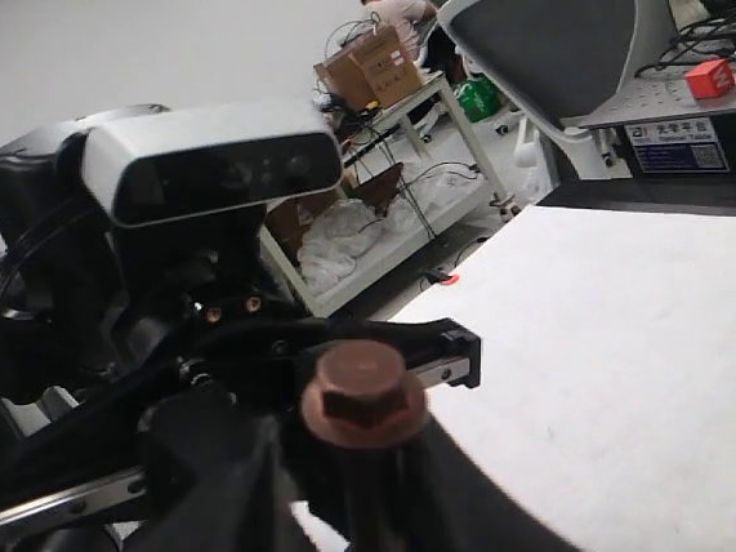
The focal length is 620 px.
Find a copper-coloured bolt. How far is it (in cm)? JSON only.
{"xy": [362, 403], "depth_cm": 8.6}
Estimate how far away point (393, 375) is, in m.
0.09
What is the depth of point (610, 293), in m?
0.58
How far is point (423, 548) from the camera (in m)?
0.08
